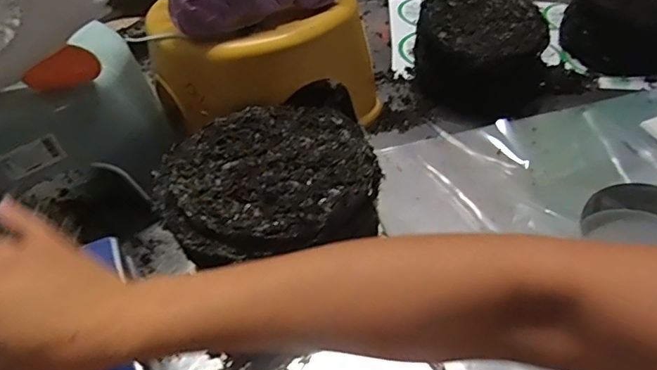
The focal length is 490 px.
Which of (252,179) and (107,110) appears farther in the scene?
(107,110)

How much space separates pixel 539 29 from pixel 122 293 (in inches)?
27.88

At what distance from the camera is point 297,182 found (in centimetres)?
49.7

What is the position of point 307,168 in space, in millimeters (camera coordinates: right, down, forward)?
(-20, -18, 515)

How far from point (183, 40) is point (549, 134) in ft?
1.765

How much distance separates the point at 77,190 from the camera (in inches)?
27.36

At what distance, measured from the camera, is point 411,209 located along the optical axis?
63.1 centimetres

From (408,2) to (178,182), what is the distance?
2.535ft

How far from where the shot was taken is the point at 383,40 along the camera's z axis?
971 millimetres

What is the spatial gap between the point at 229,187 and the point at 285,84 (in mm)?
289

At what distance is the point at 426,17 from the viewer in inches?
30.70

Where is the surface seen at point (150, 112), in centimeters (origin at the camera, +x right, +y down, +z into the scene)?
(-20.5, -8.6, 60.5)

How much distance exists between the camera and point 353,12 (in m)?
0.639

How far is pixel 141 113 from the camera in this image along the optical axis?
0.585 metres

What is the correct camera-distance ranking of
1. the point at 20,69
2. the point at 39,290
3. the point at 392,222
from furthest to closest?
the point at 392,222 > the point at 20,69 > the point at 39,290

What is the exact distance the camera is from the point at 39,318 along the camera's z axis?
307mm

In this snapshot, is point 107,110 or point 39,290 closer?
point 39,290

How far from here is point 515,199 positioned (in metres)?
0.580

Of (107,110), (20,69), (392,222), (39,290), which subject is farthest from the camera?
(392,222)

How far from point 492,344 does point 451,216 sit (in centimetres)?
37.3

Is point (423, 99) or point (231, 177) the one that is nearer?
point (231, 177)

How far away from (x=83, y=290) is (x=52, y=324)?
0.88 inches

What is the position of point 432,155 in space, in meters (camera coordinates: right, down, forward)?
(0.155, -0.045, 0.713)
